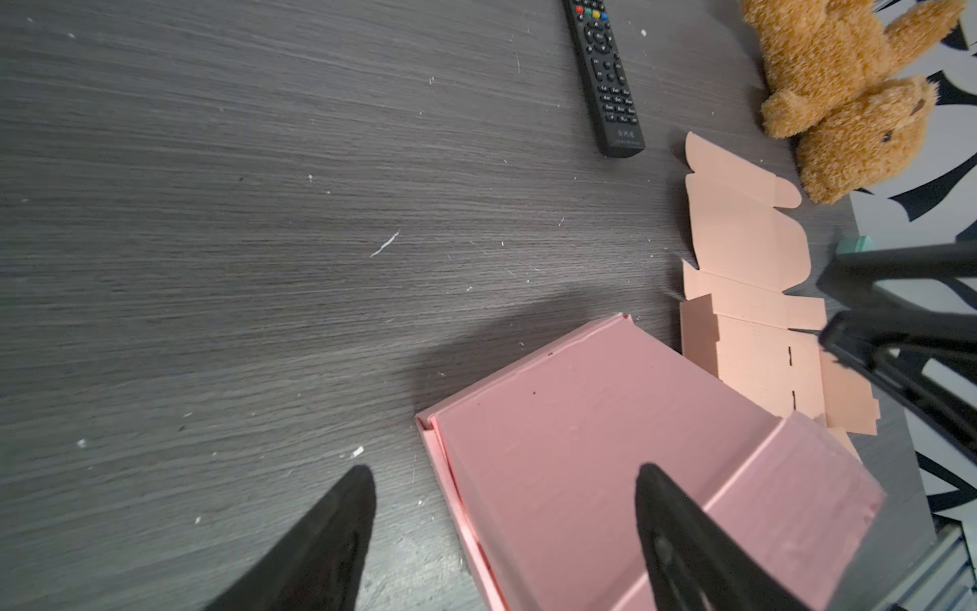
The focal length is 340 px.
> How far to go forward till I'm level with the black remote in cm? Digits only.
30.0
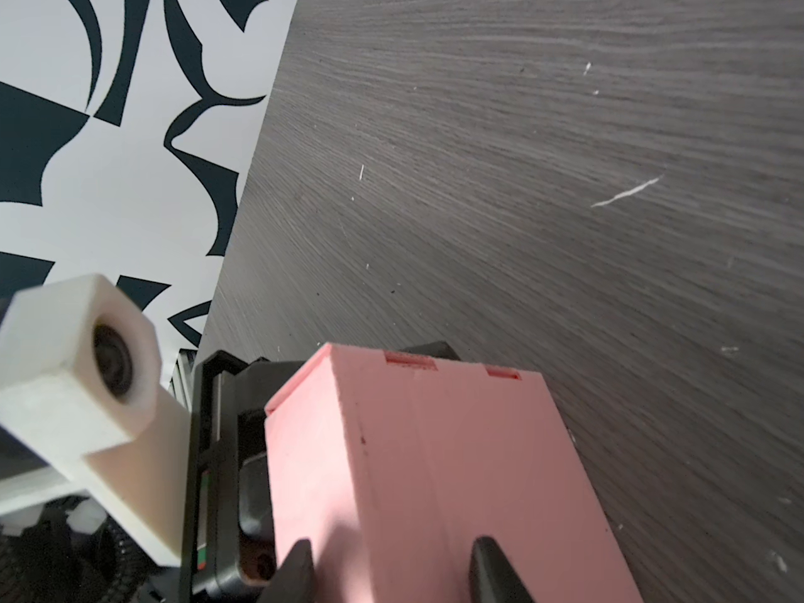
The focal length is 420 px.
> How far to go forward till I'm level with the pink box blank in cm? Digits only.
1.8
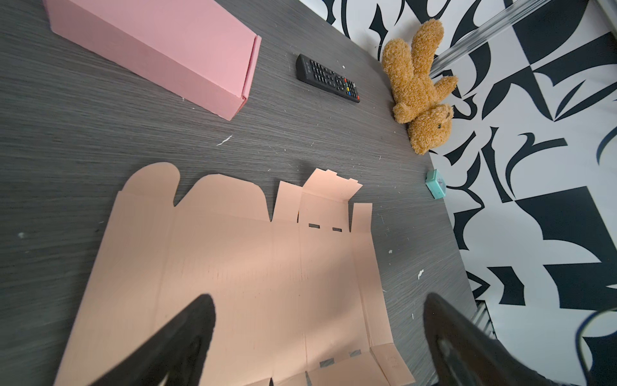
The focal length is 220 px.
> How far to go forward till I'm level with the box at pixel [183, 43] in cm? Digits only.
18.2
